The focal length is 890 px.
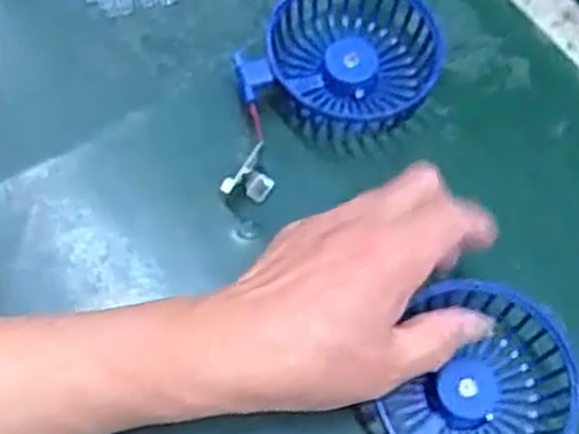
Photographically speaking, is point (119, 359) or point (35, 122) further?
point (35, 122)

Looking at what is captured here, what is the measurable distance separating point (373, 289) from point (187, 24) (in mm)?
215

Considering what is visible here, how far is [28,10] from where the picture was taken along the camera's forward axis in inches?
19.47

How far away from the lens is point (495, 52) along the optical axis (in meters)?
0.491

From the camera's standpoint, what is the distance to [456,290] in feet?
1.324

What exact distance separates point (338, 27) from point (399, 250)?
7.34 inches

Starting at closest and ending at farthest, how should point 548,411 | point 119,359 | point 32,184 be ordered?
1. point 119,359
2. point 548,411
3. point 32,184

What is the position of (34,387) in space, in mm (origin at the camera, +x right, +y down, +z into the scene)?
(-96, 65, 333)

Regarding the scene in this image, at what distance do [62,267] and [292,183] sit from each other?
121mm

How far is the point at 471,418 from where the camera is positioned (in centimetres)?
40.0

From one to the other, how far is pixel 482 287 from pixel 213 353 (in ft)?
0.441

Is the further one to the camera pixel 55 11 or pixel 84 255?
pixel 55 11

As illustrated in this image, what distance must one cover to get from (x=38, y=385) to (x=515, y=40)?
0.320 m

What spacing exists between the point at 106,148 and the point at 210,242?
7.8cm

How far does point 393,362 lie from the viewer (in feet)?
1.154

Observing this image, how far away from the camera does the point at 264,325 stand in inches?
13.39

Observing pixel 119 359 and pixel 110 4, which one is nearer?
pixel 119 359

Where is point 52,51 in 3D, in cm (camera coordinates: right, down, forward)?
(-13.0, -9.1, 48.5)

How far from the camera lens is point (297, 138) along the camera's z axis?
0.466m

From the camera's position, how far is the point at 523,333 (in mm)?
410

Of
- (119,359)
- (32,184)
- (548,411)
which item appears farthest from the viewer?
(32,184)

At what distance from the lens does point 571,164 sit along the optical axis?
1.524 ft

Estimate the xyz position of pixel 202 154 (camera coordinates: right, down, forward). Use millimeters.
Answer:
(-45, -32, 459)
